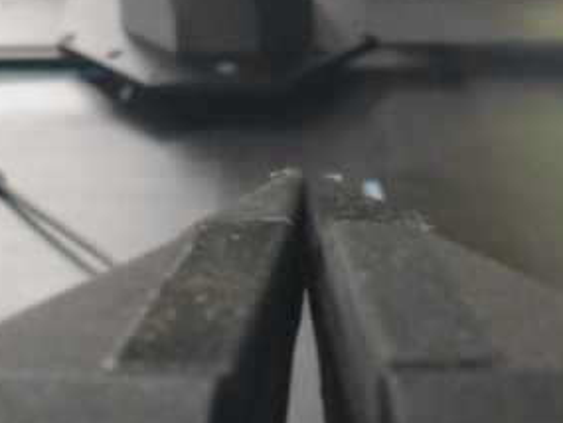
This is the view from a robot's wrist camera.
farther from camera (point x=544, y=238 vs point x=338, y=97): point x=338, y=97
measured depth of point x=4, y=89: 73 cm
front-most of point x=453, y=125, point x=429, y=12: point x=453, y=125
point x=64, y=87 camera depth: 73 cm
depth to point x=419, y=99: 72 cm
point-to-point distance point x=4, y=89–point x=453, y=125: 25 cm
